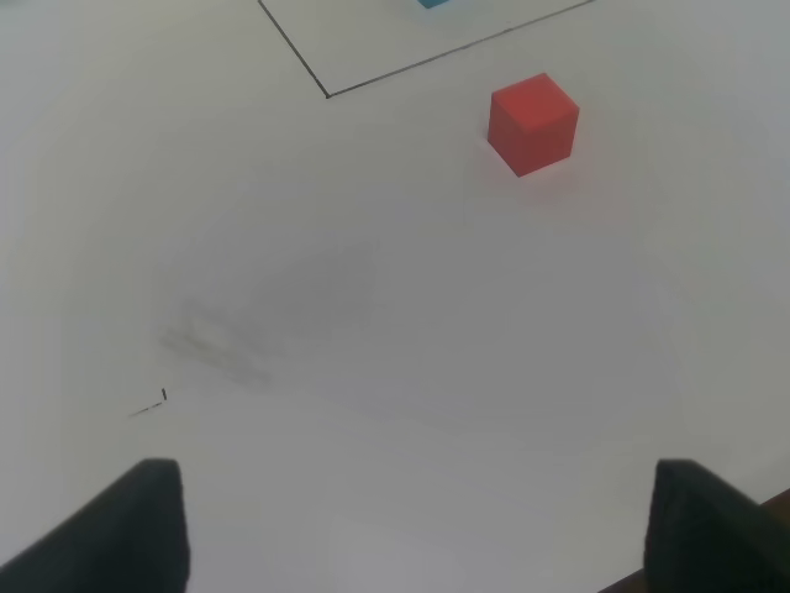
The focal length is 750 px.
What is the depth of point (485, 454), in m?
0.36
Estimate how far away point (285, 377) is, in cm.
39.3
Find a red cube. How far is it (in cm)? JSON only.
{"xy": [533, 121], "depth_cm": 44.7}
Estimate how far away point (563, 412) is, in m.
0.37
